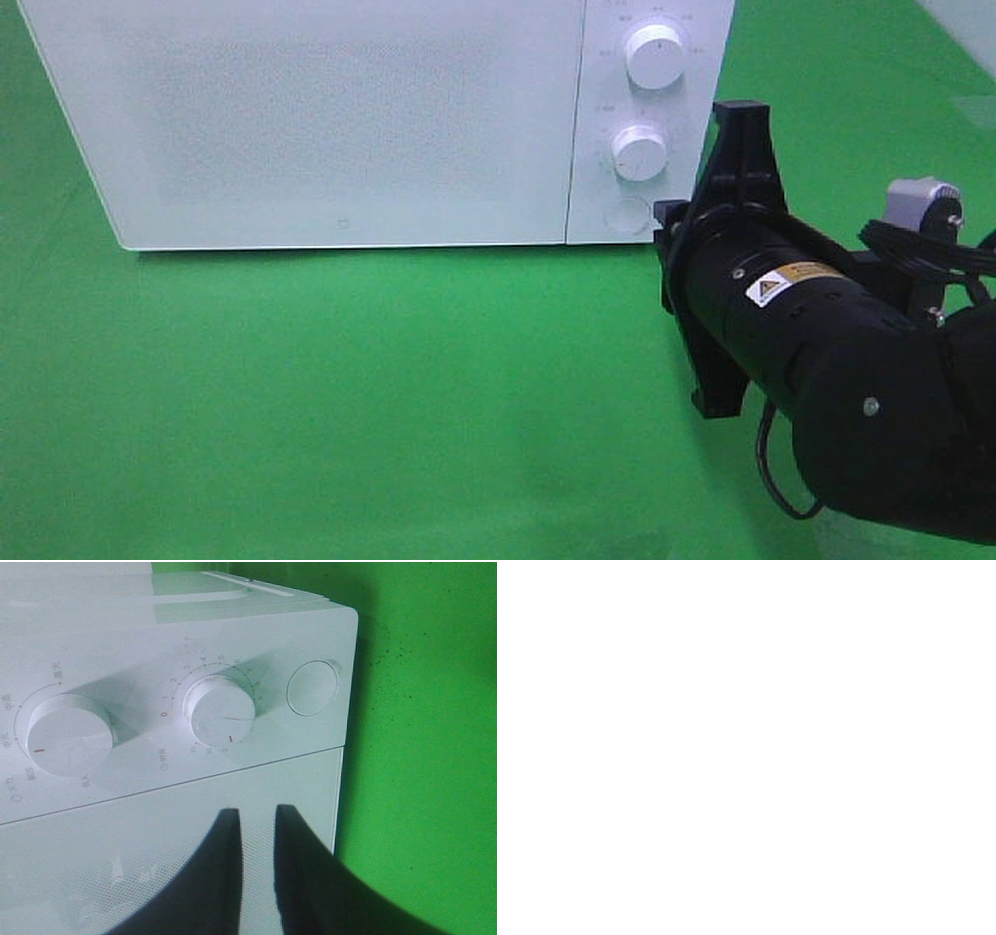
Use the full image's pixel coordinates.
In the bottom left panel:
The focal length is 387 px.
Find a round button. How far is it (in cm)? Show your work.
Position in the image: (312, 687)
Edges: (312, 661), (312, 715)
Size in the image = 715 − 661 = 54 px
Physical size ≈ 3.4 cm
Depth = focal length × physical size / size in the image = 387 × 3.4 / 54 = 24.4 cm
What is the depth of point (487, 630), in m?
0.173
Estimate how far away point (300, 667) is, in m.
0.227
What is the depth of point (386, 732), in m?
0.242
